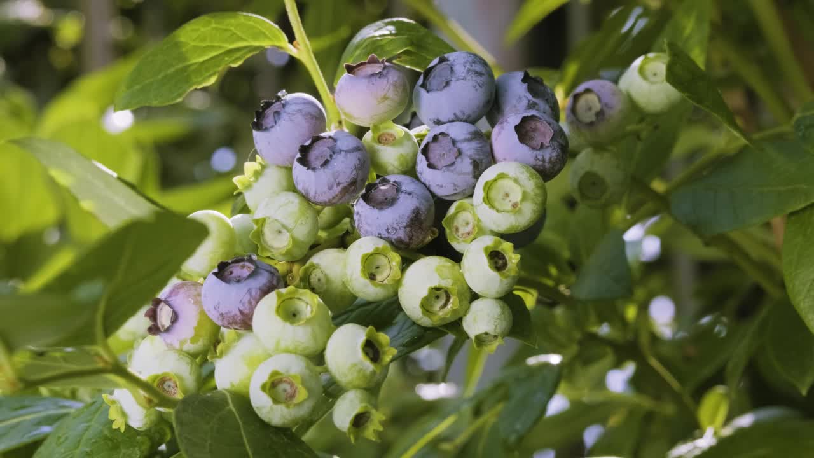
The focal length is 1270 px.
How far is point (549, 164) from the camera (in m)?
0.24
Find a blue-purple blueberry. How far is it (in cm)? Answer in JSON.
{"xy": [395, 212], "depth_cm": 22.7}
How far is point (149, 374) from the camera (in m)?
0.23
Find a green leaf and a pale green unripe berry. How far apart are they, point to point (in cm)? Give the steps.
Green leaf: at (197, 58), depth ≈ 27.0 cm
Pale green unripe berry: at (292, 322), depth ≈ 22.3 cm
Gap in the image plane ≈ 5.8 cm
Depth gap = 27.0 − 22.3 = 4.7 cm
Distance = √(gap in the image plane² + depth gap²) = √(5.8² + 4.7²) = 7.5 cm
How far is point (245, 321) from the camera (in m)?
0.23
